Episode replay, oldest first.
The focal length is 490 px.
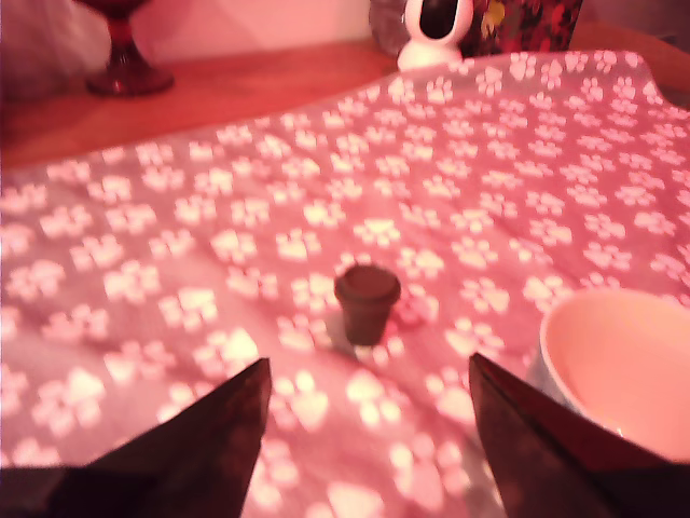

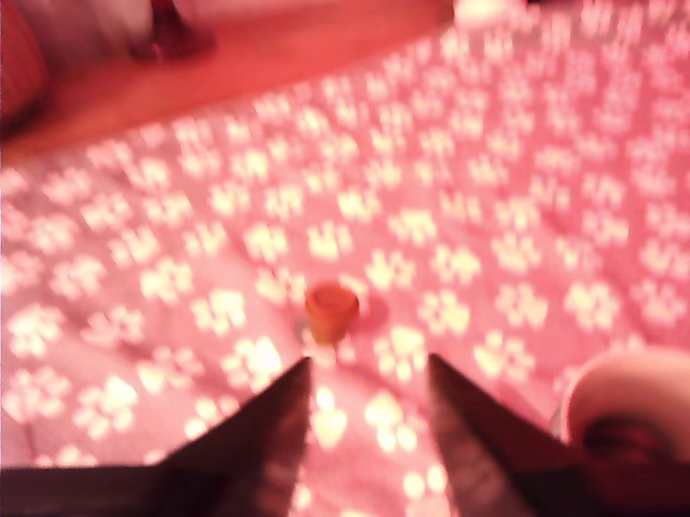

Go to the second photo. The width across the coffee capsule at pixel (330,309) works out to 3.0 centimetres.
